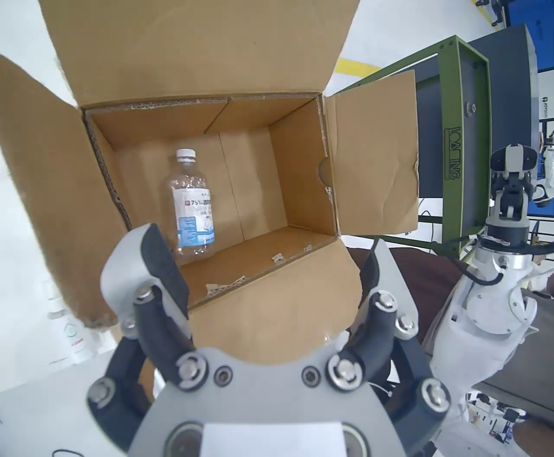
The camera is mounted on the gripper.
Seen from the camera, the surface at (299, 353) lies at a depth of 0.257m.
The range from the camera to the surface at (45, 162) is 0.111m.
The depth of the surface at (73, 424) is 0.361m.
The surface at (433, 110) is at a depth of 0.871m.
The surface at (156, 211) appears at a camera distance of 0.358m.
